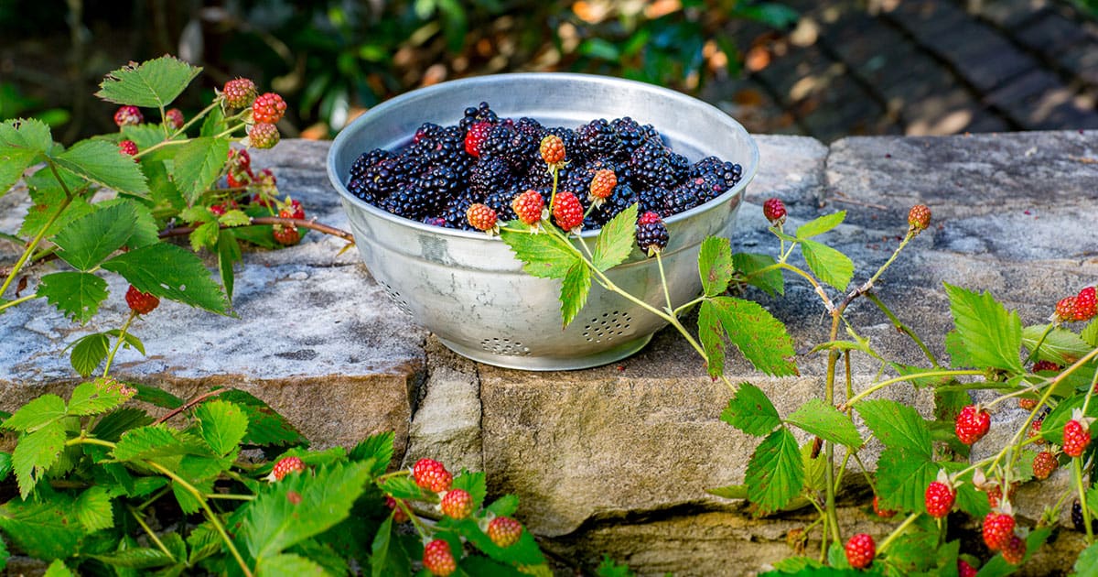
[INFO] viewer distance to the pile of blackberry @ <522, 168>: 100.9 centimeters.
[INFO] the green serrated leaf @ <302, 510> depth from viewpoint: 81.9 centimeters.
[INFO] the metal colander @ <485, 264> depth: 93.2 centimeters.
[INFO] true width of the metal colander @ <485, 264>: 23.8 centimeters.
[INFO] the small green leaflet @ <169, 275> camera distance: 96.6 centimeters.
